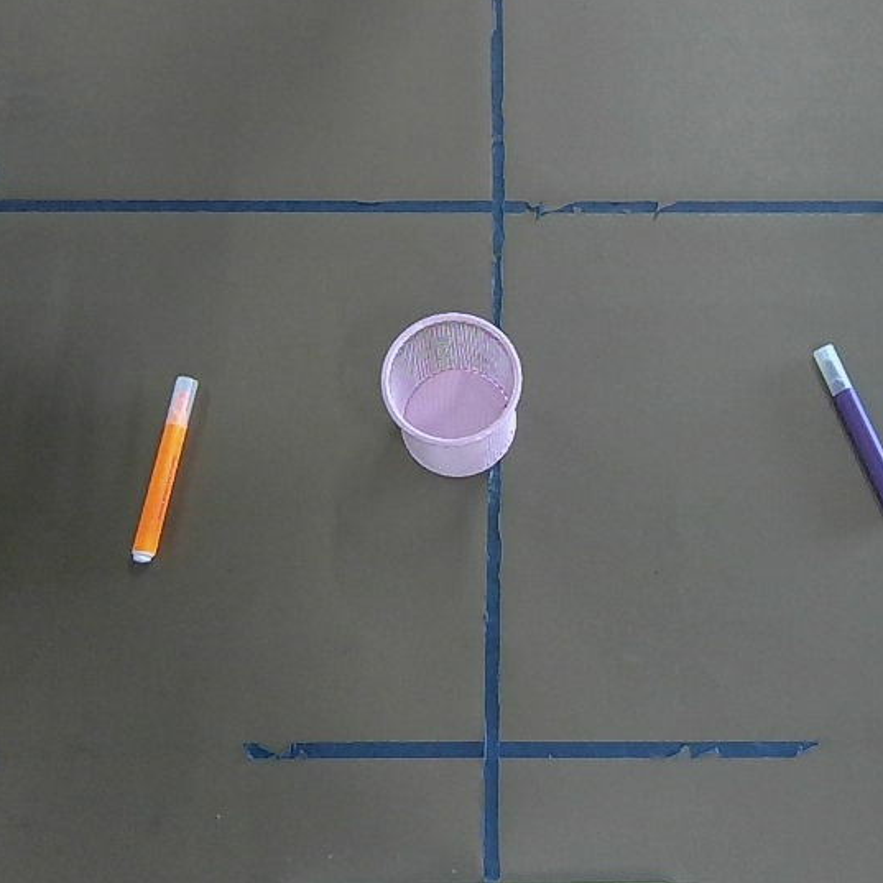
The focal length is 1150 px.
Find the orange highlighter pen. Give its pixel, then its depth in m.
(157, 500), 0.803 m
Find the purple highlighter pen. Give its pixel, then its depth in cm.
(860, 431), 82.8 cm
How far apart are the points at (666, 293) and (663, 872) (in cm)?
40.0
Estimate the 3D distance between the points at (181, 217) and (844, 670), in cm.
58.9
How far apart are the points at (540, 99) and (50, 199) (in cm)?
39.4
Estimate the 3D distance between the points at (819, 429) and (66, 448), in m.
0.543
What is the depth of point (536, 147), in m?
0.918
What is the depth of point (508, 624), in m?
0.786
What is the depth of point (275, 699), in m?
0.766
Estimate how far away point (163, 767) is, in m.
0.752
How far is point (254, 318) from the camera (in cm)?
86.3
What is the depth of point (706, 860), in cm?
73.6
